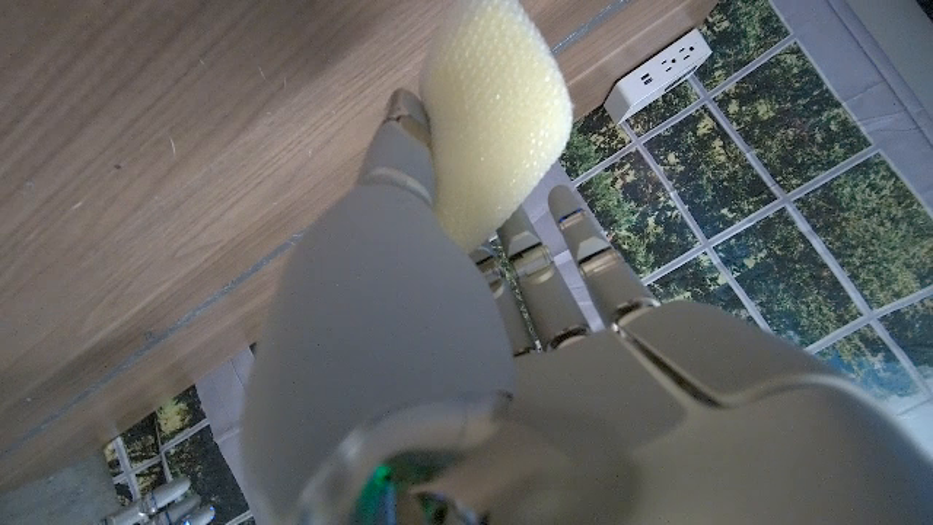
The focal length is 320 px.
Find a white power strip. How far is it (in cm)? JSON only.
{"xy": [659, 75], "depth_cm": 51.1}
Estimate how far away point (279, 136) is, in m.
0.233
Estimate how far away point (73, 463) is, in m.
0.687
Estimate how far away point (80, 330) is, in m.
0.303
